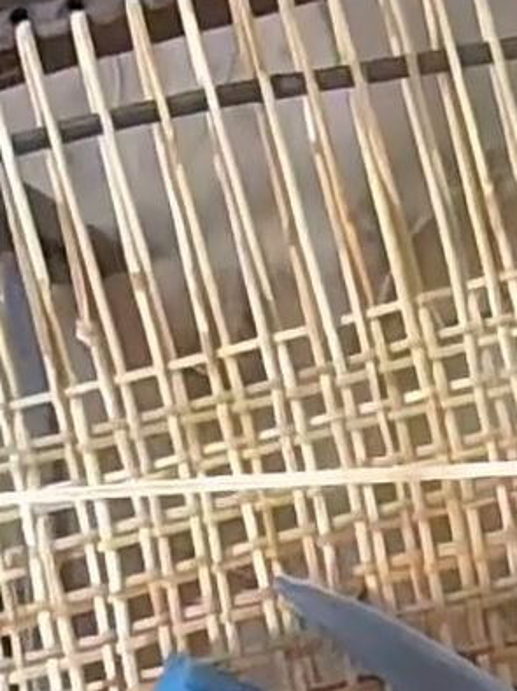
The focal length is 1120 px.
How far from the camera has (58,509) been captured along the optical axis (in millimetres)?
332

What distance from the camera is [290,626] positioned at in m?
0.323

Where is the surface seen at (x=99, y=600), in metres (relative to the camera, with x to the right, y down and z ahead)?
(-0.047, 0.075, 0.328)

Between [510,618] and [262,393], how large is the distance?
3.87 inches

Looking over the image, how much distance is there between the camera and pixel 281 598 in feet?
1.065

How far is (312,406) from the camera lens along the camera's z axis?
33.1cm

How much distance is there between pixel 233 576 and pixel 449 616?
6.4 cm

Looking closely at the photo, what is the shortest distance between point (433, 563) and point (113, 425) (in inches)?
4.06

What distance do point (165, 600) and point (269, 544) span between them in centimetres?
3.4

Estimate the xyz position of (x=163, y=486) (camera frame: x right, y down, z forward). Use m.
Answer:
(-0.028, 0.042, 0.331)

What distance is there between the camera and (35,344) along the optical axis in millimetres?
339

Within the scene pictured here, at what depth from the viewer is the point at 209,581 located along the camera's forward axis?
12.84 inches

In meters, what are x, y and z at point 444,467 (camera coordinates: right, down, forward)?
(0.055, 0.036, 0.325)

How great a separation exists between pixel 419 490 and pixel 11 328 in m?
0.130

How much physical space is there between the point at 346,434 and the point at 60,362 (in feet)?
0.288

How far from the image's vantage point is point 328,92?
0.343 meters

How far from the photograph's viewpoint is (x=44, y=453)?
335mm

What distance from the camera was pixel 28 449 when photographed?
336 mm
